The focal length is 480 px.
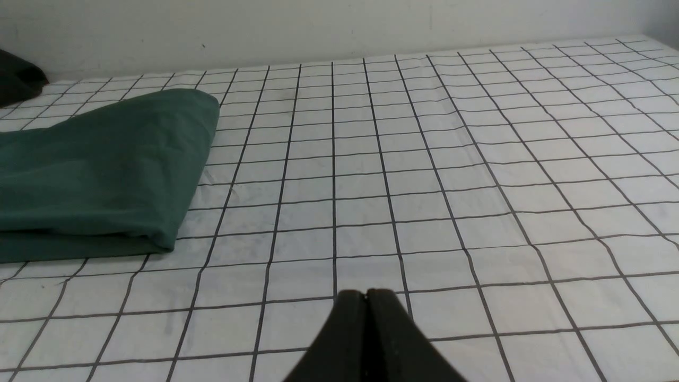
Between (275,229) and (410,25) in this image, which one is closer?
(275,229)

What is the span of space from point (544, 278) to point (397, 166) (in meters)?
0.181

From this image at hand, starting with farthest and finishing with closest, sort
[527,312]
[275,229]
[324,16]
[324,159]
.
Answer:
[324,16] > [324,159] > [275,229] > [527,312]

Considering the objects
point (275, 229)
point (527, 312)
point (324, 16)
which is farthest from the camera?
point (324, 16)

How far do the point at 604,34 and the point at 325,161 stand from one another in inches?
21.12

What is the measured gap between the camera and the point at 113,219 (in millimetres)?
365

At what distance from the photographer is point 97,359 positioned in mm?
298

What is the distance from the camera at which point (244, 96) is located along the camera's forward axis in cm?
63.3

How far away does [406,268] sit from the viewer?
34.7 centimetres

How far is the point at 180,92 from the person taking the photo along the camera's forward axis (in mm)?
495

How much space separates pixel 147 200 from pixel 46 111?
0.357 m

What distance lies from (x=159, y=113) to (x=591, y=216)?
1.295ft

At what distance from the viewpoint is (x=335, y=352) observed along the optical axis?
8.5 cm

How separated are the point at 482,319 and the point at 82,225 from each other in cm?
29.9

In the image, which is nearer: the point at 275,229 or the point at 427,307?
the point at 427,307

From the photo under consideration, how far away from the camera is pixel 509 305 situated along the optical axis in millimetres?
313

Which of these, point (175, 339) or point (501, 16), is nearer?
point (175, 339)

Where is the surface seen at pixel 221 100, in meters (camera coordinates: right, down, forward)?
(-0.166, -0.129, 0.626)

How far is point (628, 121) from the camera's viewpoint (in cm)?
51.4

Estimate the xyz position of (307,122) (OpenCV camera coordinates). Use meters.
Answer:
(-0.048, -0.089, 0.557)

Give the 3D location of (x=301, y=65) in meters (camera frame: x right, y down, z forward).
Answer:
(-0.073, -0.201, 0.720)

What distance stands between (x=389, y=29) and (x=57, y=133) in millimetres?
464

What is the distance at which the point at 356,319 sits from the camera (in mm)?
97
